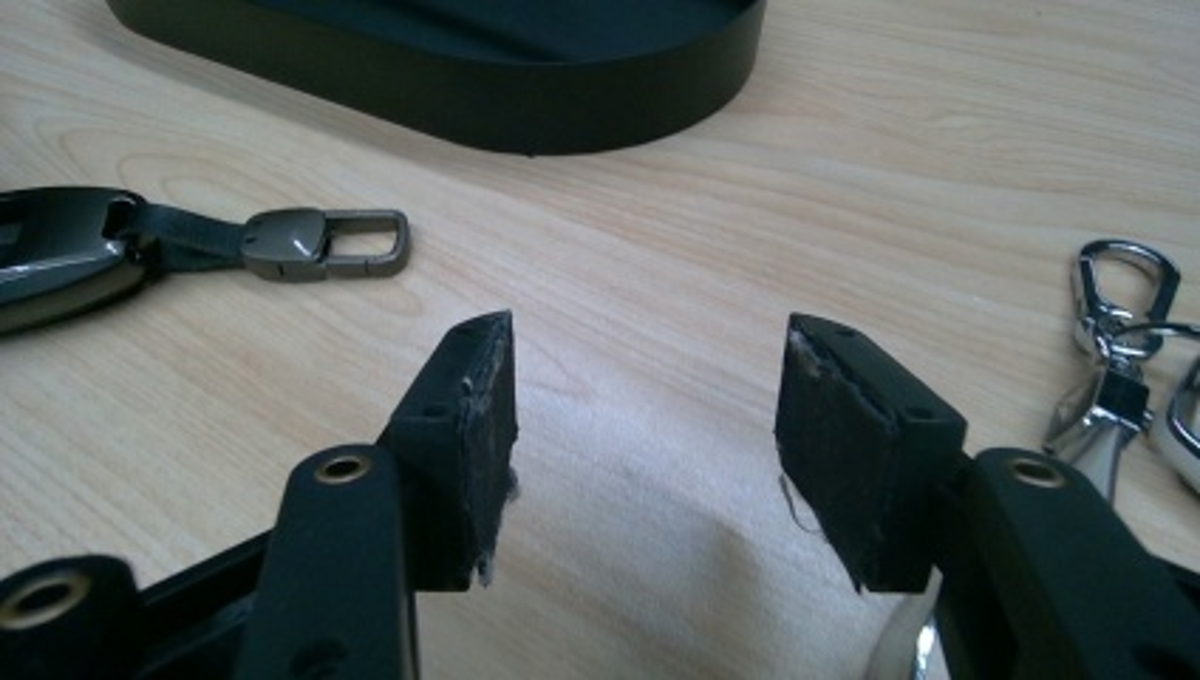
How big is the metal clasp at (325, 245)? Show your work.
Physical size ≈ 4.1 cm
Edges: (241, 245), (408, 245)
Size in the image = 408 − 241 = 167 px
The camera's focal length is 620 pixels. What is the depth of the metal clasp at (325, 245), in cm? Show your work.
Distance from the camera = focal length × physical size ÷ size in the image = 620 × 4.1 ÷ 167 = 15.2 cm
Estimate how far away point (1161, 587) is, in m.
0.05
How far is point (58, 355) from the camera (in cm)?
14.7
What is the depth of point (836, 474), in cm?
8.2
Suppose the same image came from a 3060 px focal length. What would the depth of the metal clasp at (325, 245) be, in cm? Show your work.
Distance from the camera = focal length × physical size ÷ size in the image = 3060 × 4.1 ÷ 167 = 75.1 cm
